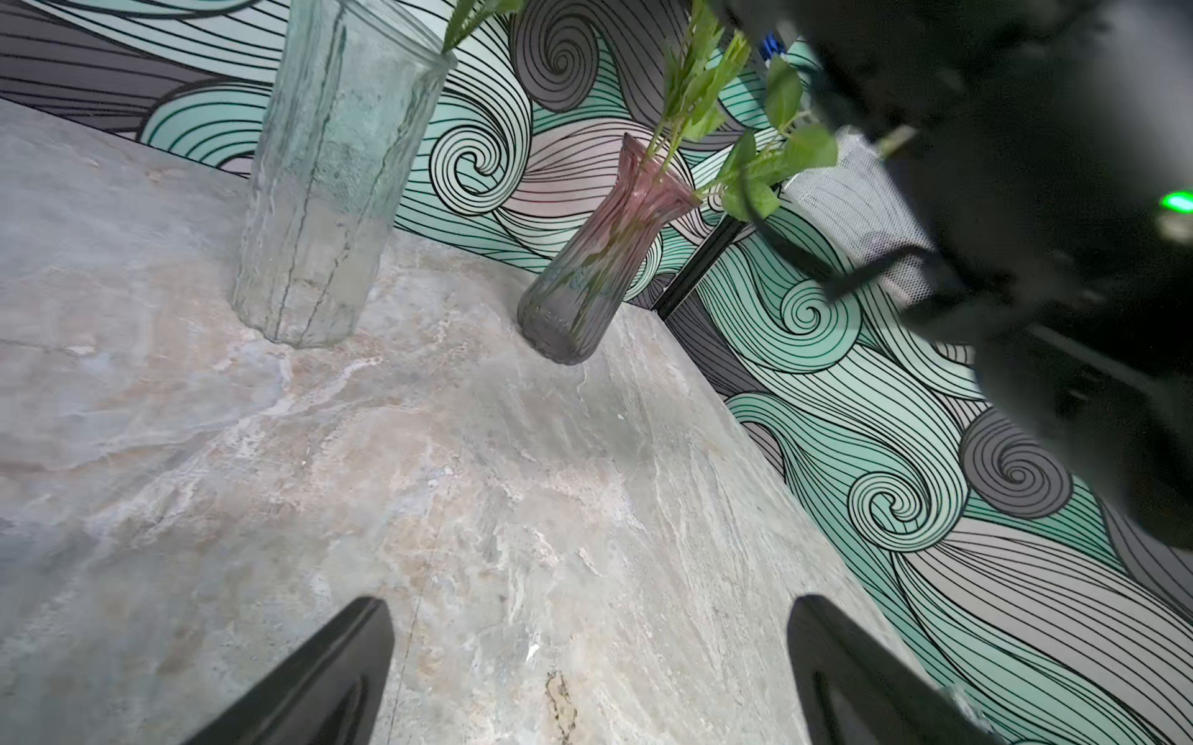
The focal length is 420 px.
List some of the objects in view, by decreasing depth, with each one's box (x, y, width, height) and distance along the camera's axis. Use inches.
1. clear glass vase: [518, 134, 181, 230]; 18.7 in
2. clear glass vase: [232, 0, 223, 347]; 8.4 in

